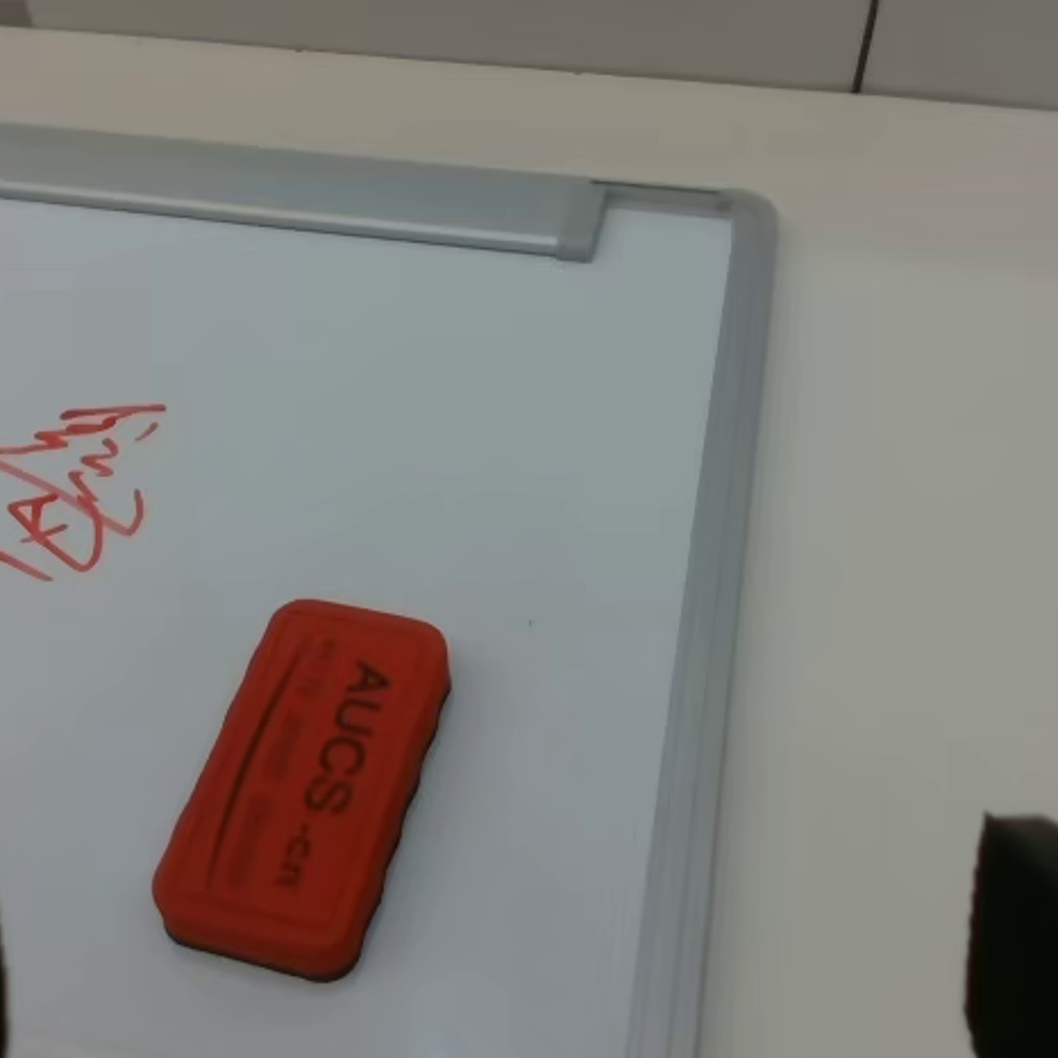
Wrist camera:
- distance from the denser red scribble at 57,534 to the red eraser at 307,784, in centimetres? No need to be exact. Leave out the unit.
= 15
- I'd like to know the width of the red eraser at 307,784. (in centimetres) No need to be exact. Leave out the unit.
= 6
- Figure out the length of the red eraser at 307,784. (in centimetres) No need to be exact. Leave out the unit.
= 11
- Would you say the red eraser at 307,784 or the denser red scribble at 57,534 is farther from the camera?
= denser red scribble
